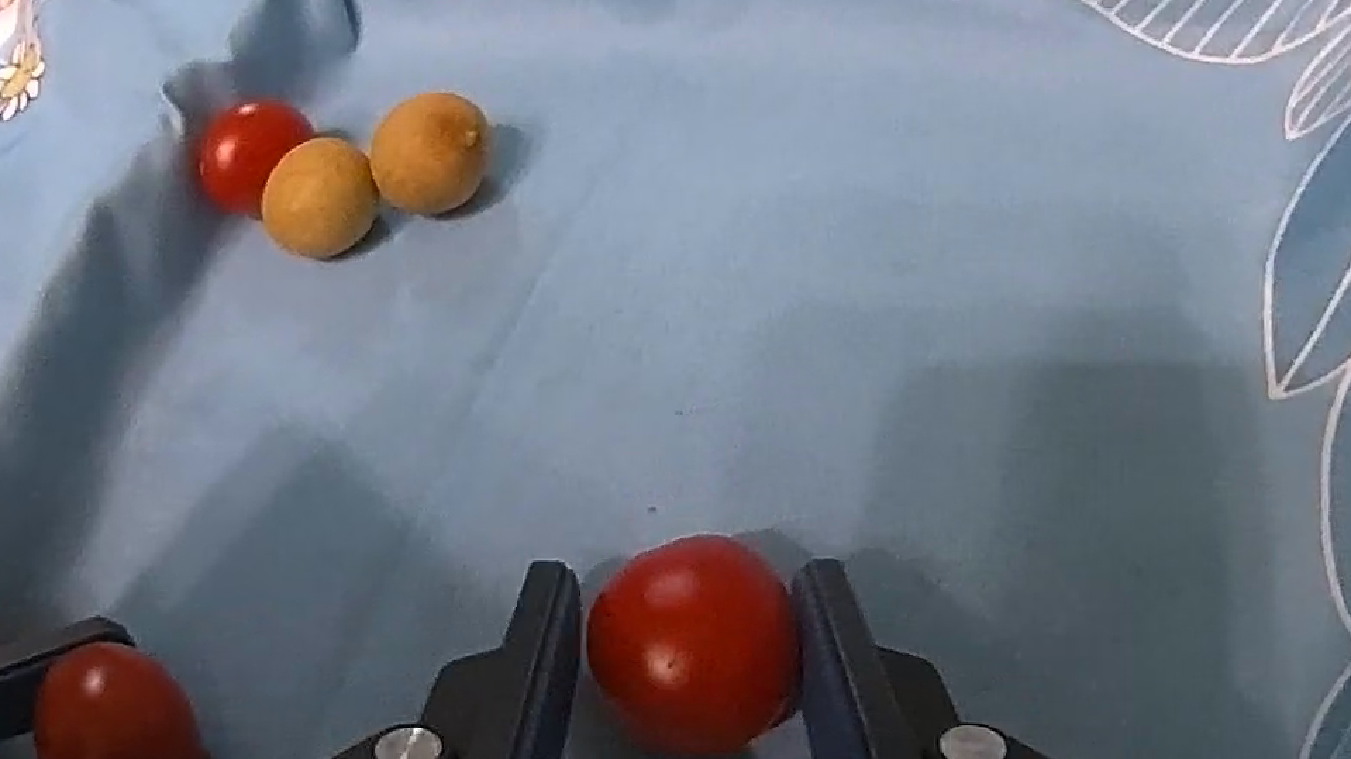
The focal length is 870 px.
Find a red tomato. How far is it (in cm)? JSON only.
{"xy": [689, 638], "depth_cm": 10.5}
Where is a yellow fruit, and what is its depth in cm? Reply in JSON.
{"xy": [431, 142], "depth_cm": 17.0}
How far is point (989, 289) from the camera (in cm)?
15.2
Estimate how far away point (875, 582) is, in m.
0.128
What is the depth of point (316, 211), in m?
0.170
